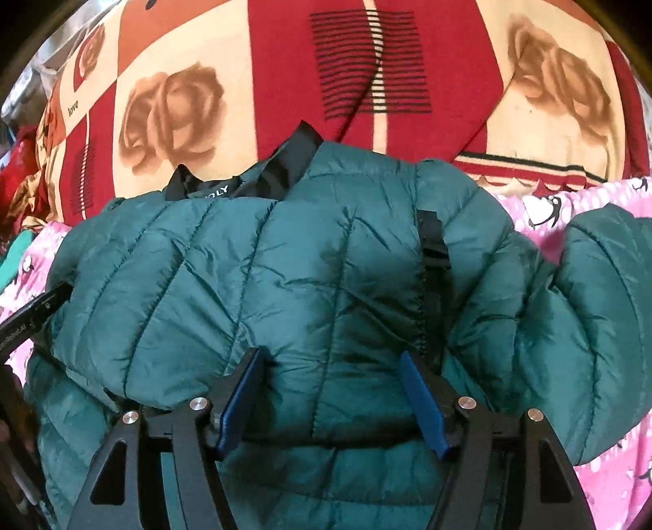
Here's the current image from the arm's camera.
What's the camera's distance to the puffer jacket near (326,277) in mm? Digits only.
120
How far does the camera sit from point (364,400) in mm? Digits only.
98
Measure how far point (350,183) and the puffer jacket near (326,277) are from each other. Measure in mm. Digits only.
88
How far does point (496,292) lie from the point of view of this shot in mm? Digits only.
110
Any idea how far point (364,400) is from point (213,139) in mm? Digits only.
277
